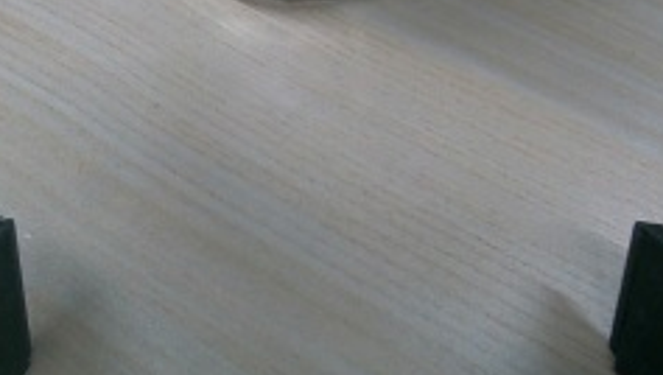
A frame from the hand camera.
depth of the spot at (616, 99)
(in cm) 12.6 cm
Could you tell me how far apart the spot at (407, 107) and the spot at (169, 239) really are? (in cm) 5.2 cm
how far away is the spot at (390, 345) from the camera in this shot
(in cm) 9.8 cm
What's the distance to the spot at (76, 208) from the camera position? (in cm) 10.4 cm
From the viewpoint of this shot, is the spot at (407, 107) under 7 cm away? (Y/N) N
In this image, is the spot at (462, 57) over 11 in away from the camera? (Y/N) N
